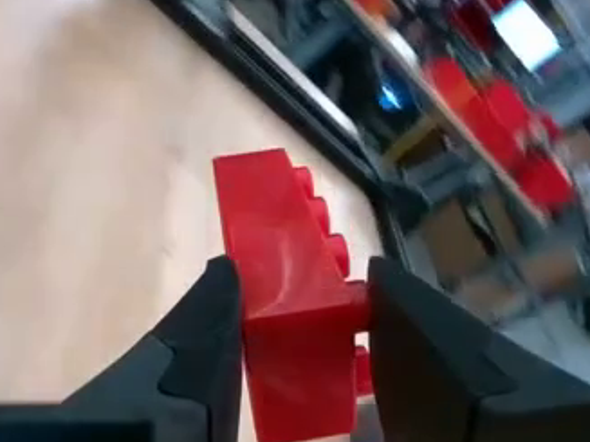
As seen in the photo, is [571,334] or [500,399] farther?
[571,334]

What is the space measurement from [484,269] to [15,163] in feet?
11.983

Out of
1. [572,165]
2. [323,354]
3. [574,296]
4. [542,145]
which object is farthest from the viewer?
[574,296]

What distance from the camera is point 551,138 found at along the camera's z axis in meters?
3.104

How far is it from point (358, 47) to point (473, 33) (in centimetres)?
99.0

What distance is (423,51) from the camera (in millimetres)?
2664

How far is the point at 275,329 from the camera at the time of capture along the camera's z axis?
0.096 meters

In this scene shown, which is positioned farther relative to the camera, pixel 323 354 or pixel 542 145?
pixel 542 145

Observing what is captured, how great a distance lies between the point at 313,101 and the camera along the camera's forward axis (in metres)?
0.700

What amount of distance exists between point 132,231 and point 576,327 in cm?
392.1

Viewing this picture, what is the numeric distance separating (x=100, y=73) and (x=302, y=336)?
14.30 inches

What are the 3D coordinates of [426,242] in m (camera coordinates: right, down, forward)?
(0.833, 0.133, 3.884)

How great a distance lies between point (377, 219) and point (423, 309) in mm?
623

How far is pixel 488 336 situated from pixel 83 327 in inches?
9.37

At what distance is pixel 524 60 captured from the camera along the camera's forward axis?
356.3 centimetres

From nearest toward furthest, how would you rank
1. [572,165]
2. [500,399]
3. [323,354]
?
[500,399]
[323,354]
[572,165]

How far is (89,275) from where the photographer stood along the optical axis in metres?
0.297

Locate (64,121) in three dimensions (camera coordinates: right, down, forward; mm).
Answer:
(-142, -61, 346)

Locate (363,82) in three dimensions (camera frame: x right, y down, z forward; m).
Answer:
(0.373, -0.773, 3.263)

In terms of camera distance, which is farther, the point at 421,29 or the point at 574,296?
the point at 574,296

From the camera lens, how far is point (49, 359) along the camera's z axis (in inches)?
9.91

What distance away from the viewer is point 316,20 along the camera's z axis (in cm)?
290.6

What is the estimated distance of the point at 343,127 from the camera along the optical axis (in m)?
0.738
